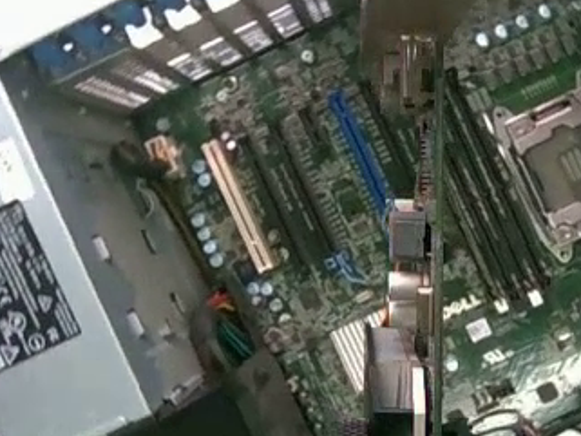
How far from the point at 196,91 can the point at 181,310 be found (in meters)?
0.142

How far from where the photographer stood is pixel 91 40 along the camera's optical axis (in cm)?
34.2

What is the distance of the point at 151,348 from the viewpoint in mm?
343

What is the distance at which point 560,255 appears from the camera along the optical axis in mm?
422

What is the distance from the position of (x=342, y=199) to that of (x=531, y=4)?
0.167 metres

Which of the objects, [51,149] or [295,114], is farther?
[295,114]

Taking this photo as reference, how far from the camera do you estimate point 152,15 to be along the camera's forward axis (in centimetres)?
34.7

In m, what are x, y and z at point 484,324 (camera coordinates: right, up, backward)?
(0.120, -0.066, -0.430)

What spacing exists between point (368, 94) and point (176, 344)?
187 mm

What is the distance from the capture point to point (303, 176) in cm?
44.7

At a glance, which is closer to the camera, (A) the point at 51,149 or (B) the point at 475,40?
(A) the point at 51,149

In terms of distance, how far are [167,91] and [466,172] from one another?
19.0cm

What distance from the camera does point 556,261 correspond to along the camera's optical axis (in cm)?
42.3

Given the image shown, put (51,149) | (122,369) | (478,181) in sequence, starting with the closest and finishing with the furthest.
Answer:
(122,369) < (51,149) < (478,181)

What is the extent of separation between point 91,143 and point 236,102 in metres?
0.104

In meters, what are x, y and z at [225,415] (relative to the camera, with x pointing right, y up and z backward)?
(-0.029, -0.091, -0.332)

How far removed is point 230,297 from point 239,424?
0.109m

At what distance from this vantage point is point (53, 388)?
31.7 centimetres

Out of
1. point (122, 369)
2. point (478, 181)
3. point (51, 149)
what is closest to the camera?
point (122, 369)

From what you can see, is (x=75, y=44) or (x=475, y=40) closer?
(x=75, y=44)

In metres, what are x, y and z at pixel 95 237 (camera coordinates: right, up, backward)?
(-0.089, -0.009, -0.340)

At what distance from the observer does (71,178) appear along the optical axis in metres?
0.346

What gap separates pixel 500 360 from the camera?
1.409ft
